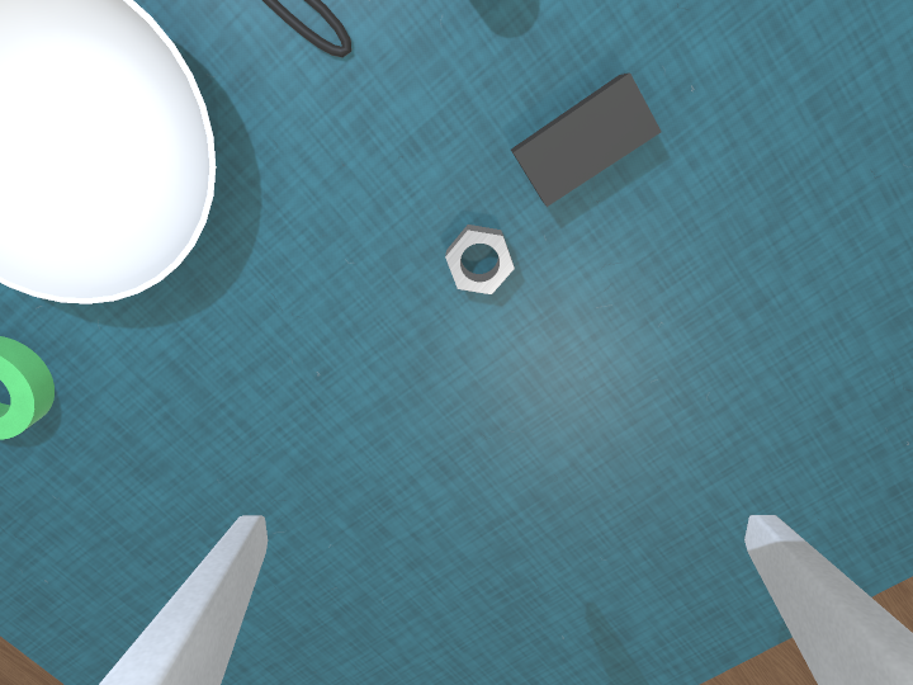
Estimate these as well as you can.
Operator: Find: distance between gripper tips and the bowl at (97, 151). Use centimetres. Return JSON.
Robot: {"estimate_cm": 31.5}
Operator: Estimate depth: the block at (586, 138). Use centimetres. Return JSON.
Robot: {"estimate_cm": 30.2}
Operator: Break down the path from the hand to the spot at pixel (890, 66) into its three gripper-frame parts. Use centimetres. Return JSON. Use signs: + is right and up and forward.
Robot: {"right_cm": 20.5, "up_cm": 9.1, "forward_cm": 23.7}
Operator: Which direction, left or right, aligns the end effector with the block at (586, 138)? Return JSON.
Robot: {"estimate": "right"}
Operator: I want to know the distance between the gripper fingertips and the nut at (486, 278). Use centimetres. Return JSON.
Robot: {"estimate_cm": 22.9}
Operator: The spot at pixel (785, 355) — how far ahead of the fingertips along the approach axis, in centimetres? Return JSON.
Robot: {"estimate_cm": 23.5}
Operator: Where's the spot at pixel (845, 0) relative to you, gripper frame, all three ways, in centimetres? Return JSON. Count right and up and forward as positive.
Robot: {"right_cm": 17.6, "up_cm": 12.0, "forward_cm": 23.8}
